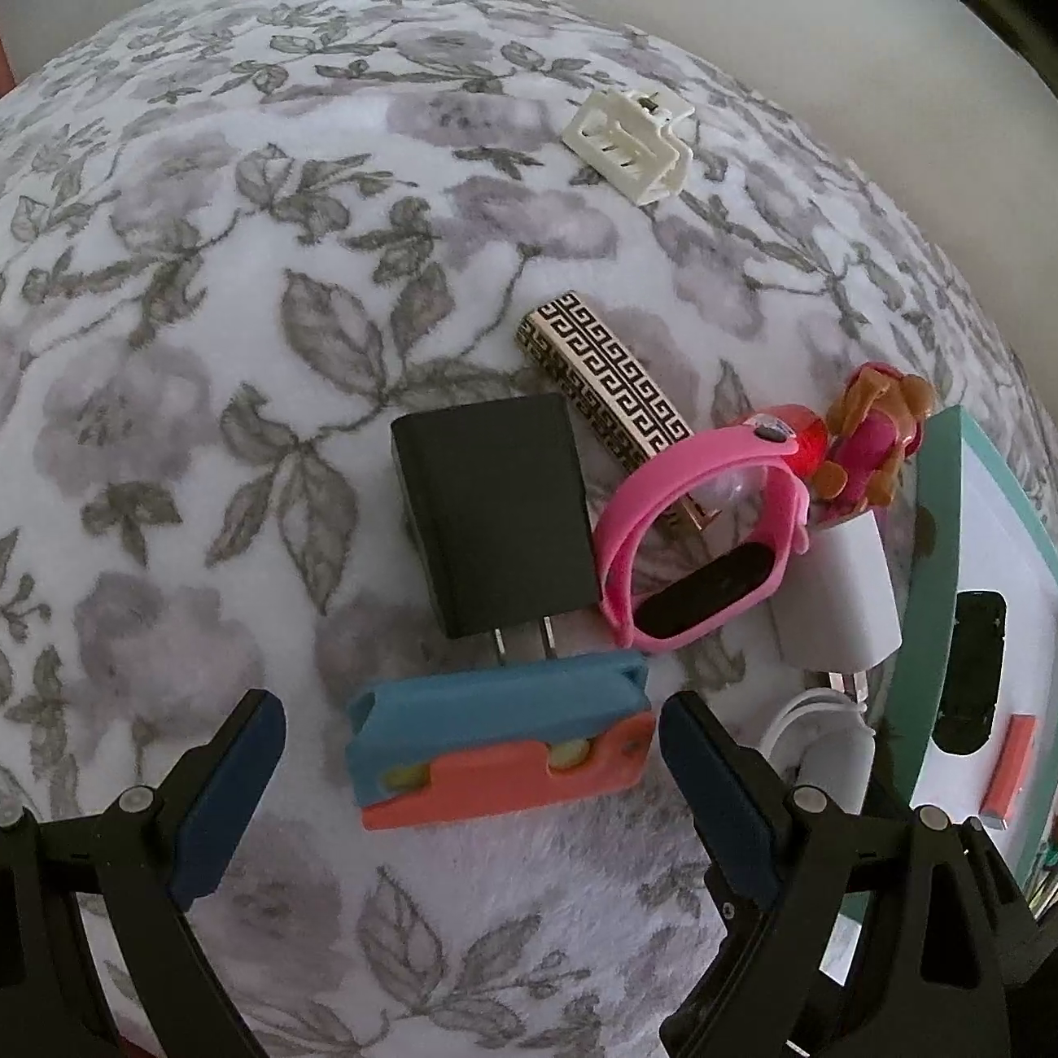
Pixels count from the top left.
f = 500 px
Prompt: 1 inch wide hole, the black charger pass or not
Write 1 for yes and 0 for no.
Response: 0

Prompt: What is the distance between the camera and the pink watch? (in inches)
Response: Approximately 4.8 inches.

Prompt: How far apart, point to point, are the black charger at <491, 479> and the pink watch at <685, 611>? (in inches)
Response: Approximately 2.5 inches.

